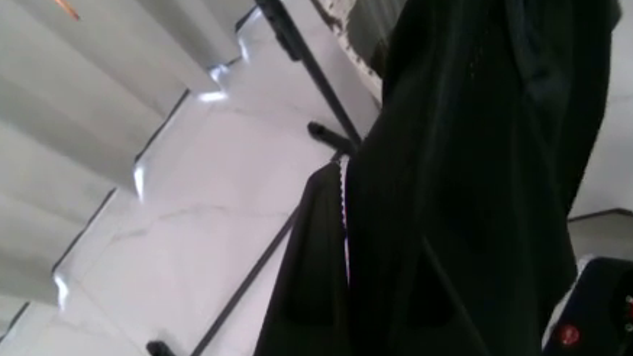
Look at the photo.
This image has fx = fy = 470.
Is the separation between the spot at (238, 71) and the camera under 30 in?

no

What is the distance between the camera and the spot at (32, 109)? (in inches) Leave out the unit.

45.7

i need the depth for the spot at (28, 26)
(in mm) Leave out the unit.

1067

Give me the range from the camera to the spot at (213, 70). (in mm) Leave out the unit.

1531

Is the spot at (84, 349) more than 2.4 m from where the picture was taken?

no

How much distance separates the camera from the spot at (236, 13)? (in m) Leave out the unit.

1.565

